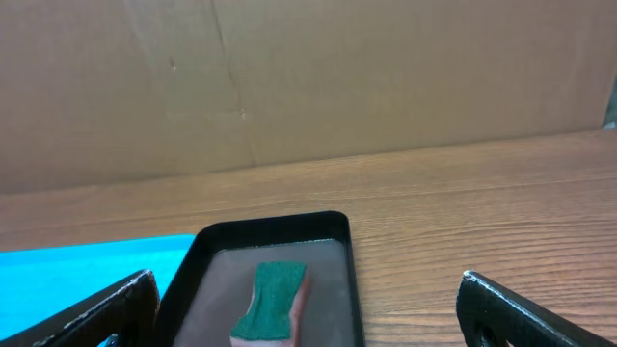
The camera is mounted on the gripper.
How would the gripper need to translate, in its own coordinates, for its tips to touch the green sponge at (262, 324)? 3.8 cm left / 16.3 cm down / 12.0 cm forward
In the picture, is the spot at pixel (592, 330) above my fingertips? no
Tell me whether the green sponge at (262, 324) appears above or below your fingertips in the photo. below
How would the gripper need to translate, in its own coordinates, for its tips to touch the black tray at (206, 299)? 10.9 cm left / 19.7 cm down / 17.9 cm forward
